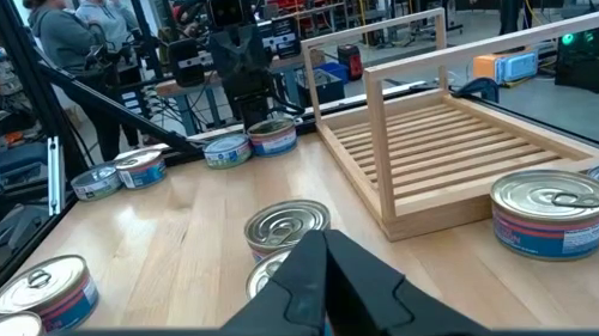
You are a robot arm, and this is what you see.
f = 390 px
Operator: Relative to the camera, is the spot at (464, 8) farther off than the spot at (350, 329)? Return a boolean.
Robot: True
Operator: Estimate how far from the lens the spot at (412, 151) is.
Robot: 559 millimetres.
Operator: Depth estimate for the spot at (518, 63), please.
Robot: 3520 millimetres.
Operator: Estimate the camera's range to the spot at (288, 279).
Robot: 72 millimetres.
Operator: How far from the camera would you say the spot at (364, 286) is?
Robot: 70 millimetres.
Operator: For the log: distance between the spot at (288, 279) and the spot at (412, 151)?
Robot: 515 millimetres.
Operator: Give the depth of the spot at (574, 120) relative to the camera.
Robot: 2598 millimetres.
